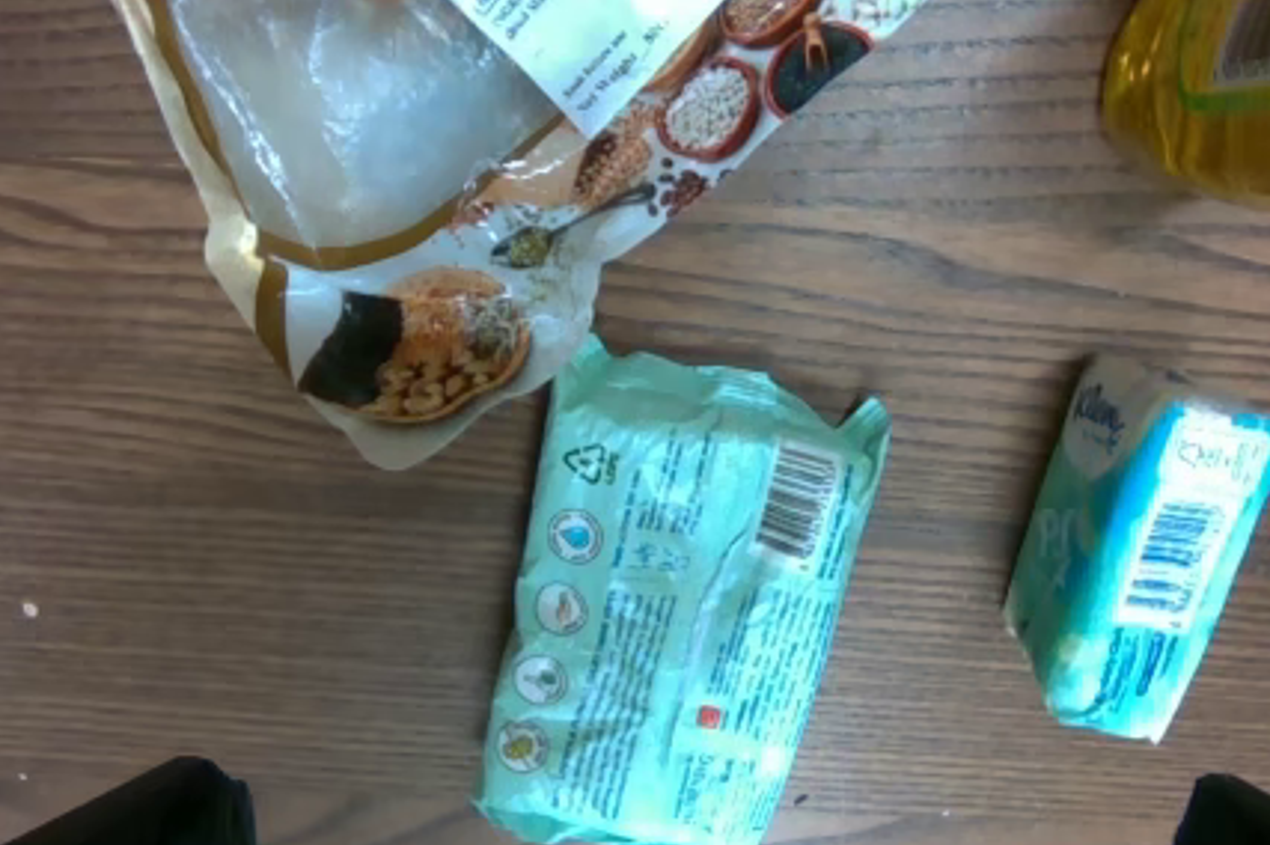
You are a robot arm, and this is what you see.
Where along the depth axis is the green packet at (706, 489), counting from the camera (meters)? 0.217
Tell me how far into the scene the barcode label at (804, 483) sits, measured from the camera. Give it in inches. 8.6
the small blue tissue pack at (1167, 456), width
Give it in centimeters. 4.7
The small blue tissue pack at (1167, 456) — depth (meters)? 0.187
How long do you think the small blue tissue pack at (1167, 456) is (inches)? 3.0
